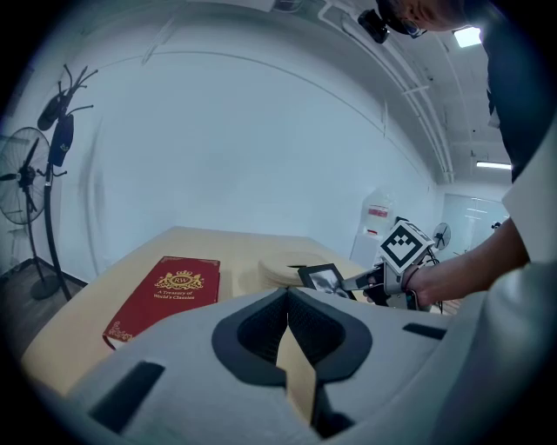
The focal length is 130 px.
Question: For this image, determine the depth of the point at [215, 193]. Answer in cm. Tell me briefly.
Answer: The camera is 77.2 cm from the point at [215, 193].

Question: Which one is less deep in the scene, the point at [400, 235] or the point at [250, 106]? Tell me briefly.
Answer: Should be the point at [400, 235].

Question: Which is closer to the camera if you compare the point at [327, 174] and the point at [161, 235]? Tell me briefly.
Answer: The closer one is the point at [161, 235].

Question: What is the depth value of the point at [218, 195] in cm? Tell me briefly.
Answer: The depth is 78.2 cm.

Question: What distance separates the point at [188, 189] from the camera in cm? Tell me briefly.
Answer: The camera is 70.6 cm from the point at [188, 189].

